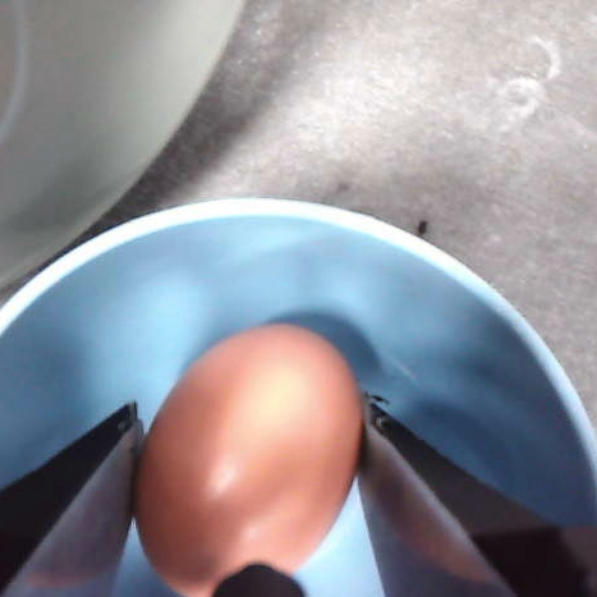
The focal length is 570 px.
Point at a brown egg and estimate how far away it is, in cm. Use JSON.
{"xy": [248, 463], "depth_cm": 10.5}
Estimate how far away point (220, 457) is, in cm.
10.5
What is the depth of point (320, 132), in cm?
16.2
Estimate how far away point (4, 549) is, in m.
0.069
